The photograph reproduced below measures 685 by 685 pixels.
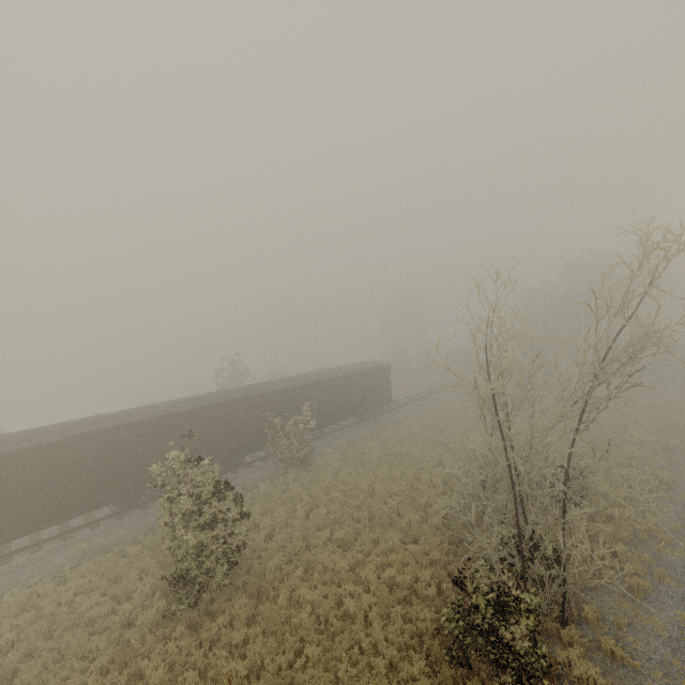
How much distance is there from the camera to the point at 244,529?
11938mm

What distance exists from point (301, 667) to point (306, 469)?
12.9 m

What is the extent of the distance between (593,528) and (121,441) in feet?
70.6

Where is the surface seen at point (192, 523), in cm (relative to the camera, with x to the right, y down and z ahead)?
(-451, 545, 1028)

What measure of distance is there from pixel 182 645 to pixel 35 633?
5.19 m

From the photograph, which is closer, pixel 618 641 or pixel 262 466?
pixel 618 641

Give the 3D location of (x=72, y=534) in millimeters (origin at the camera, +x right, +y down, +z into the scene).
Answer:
(-12502, 8887, 15844)

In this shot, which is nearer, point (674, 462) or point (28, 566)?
point (28, 566)

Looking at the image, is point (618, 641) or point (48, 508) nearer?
point (618, 641)

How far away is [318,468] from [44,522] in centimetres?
1354

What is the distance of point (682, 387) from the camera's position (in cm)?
3419

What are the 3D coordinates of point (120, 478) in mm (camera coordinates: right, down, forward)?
(-10719, 6587, 16531)

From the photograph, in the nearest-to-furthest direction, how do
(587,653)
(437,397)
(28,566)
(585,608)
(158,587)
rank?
1. (587,653)
2. (585,608)
3. (158,587)
4. (28,566)
5. (437,397)

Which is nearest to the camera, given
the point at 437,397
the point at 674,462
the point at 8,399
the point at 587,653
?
the point at 587,653

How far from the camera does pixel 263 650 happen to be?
9867 millimetres

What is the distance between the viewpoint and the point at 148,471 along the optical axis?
57.1 ft

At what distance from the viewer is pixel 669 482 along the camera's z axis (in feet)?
56.5

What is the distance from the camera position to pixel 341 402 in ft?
88.8

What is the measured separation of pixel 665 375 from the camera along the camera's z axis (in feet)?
112

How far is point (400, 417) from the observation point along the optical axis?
1209 inches

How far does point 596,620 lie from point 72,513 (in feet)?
66.5

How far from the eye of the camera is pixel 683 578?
11.7 metres
